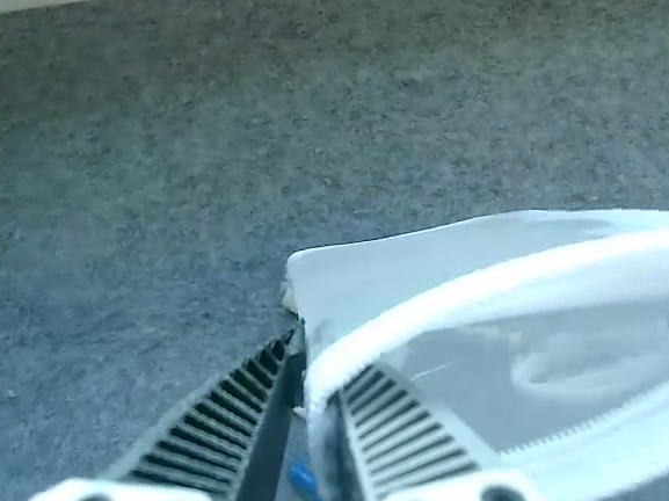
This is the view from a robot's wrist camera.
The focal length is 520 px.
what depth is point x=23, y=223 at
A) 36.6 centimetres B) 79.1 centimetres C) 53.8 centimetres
A)
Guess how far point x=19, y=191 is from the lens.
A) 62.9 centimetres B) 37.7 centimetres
B)
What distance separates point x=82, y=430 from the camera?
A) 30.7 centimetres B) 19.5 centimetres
A)
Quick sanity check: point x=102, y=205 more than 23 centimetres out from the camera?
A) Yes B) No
A)
